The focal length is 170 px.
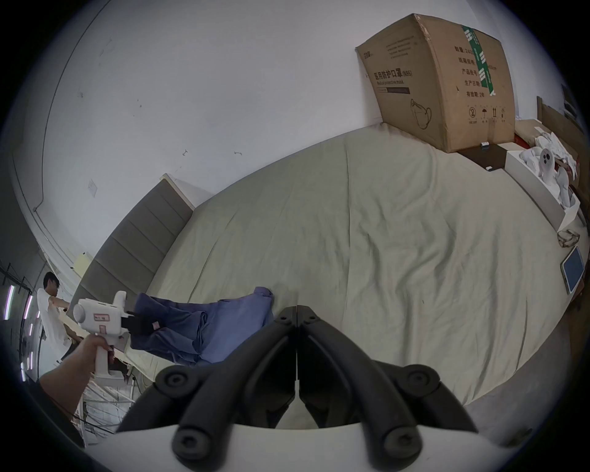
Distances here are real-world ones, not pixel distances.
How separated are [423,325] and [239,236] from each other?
0.562 metres

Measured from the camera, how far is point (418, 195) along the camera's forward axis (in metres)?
0.352

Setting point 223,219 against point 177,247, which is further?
point 177,247

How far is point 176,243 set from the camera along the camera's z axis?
906mm

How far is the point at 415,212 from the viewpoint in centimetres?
32.8

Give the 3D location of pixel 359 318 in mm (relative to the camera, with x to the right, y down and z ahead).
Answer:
(103, 129, 244)

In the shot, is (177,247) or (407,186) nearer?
(407,186)

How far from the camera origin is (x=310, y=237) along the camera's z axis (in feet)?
1.373

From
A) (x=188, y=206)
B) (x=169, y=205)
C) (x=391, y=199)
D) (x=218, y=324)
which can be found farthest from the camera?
(x=188, y=206)

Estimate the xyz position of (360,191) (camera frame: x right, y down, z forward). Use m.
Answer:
(0.183, -0.126, 0.457)

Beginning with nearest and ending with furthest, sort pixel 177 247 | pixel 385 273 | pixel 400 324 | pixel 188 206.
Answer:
pixel 400 324, pixel 385 273, pixel 177 247, pixel 188 206

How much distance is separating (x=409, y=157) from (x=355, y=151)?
0.791ft

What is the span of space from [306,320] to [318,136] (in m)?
1.081

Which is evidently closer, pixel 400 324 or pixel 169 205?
pixel 400 324

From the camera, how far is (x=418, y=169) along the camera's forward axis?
1.354 feet

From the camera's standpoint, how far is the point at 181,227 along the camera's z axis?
1077 millimetres

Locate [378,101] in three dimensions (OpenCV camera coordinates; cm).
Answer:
(49.1, -79.5, 75.0)

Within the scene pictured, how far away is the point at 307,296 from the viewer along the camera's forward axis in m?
0.316

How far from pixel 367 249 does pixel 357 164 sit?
387 mm

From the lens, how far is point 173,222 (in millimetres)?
1025

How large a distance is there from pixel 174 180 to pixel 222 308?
1.225 m

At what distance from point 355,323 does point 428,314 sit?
0.385 ft

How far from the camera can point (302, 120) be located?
0.879m
